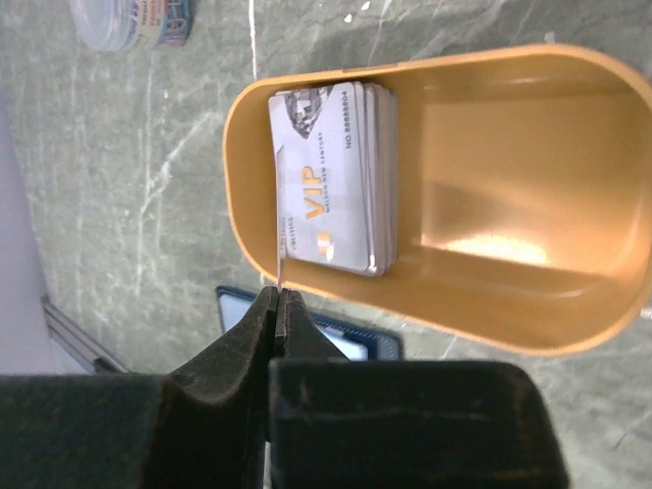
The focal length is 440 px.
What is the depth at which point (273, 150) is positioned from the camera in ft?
0.78

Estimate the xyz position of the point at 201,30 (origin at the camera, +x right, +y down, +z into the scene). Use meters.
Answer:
(-0.082, -0.141, 0.283)

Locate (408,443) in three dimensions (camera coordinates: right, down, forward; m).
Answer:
(0.006, 0.014, 0.030)

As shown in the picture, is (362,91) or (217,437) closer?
(217,437)

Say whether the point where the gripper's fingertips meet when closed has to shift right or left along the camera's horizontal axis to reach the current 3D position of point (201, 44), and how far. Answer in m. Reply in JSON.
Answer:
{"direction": "left", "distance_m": 0.068}

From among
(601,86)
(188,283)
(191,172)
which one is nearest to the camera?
(601,86)

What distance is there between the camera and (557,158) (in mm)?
173

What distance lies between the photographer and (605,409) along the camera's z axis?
0.19 meters

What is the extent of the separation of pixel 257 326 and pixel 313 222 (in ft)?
0.42

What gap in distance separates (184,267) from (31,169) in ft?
1.18

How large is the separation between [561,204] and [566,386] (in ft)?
0.27

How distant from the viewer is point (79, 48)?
39.4 cm

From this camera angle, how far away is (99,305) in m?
0.54

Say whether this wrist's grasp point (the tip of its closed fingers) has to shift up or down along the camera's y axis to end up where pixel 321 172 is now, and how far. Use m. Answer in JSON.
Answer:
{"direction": "up", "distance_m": 0.053}

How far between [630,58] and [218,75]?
22.2 centimetres

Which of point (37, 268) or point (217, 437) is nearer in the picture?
point (217, 437)

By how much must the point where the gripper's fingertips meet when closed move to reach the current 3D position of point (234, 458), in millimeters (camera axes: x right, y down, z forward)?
(3, 10, -92)

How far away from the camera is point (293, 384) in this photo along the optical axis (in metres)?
0.03

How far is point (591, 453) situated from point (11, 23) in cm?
65.7

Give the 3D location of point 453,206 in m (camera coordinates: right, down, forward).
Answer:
(0.058, -0.017, 0.205)

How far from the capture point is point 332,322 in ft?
0.90

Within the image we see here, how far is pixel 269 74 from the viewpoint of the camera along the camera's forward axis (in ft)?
0.84

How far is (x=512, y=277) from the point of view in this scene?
0.642 ft

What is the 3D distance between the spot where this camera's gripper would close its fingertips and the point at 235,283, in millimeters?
195

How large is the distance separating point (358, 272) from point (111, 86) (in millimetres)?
298

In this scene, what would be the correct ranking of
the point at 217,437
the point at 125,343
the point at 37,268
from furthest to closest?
1. the point at 37,268
2. the point at 125,343
3. the point at 217,437

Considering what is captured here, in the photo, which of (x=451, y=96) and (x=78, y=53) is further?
(x=78, y=53)
